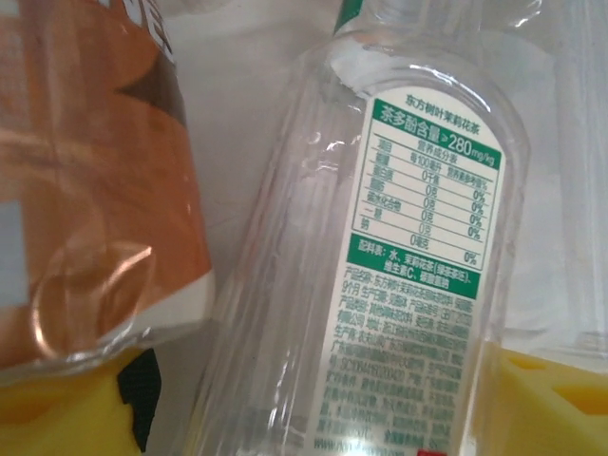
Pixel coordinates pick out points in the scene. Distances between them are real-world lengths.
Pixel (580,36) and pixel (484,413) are 0.168 meters apart.
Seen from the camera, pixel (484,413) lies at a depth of 0.084 meters.
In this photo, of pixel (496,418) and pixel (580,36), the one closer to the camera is pixel (496,418).
